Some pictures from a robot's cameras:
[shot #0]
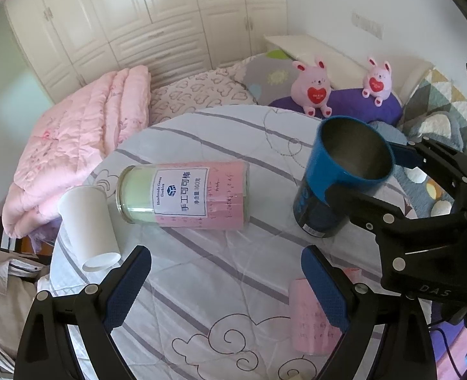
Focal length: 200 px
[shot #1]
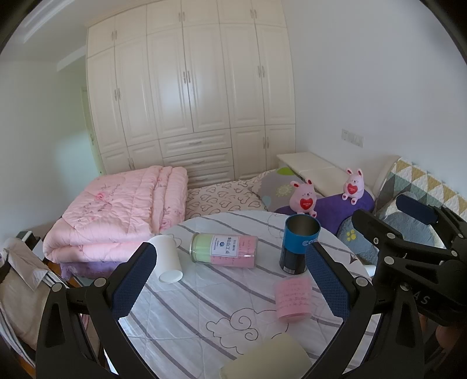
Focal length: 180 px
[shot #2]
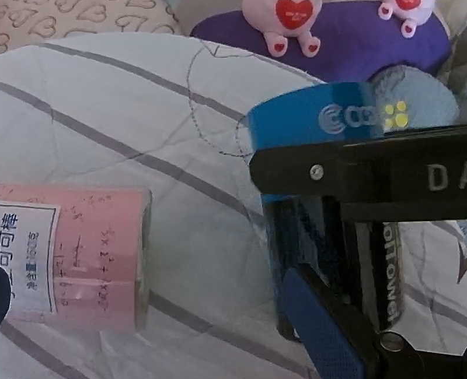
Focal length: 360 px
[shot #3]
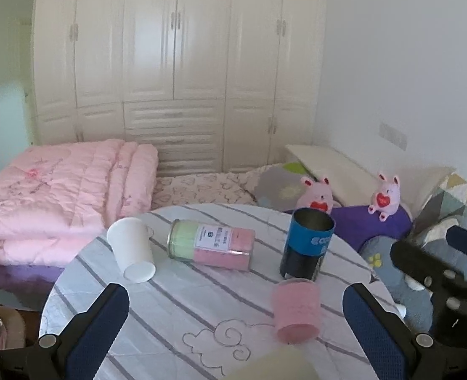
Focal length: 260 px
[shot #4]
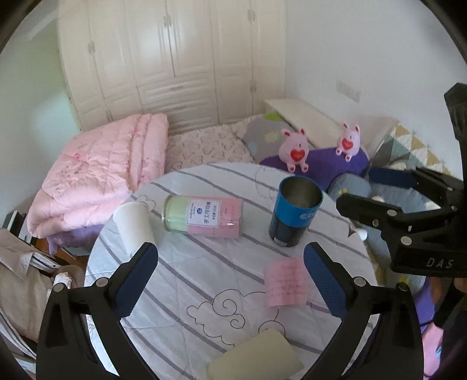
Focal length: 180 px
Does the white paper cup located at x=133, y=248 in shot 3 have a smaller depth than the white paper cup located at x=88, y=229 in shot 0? No
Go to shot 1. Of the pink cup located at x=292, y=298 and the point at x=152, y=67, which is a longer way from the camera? The point at x=152, y=67
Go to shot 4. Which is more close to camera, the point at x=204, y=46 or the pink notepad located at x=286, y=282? The pink notepad located at x=286, y=282
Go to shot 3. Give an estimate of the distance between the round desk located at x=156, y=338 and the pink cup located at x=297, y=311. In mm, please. 180 mm
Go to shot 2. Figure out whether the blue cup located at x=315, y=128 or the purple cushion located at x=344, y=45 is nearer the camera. The blue cup
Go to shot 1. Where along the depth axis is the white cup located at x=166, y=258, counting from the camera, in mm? 319 mm
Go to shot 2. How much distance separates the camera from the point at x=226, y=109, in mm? 241 mm
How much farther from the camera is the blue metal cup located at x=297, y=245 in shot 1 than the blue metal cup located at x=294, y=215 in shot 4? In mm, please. 51 mm
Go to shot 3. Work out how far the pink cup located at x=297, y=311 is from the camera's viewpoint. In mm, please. 276 mm
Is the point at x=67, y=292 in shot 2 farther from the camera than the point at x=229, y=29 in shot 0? No
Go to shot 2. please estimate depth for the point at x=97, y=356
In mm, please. 158 mm
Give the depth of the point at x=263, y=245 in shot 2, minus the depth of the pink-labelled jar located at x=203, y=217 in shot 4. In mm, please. -71 mm
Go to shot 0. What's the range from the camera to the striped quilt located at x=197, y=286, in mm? 181 mm
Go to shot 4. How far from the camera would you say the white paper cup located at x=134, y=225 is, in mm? 267 mm
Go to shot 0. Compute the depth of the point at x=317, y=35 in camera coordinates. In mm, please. 1068 mm
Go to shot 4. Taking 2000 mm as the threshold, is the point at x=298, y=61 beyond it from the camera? No
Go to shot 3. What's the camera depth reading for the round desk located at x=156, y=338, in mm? 280 mm
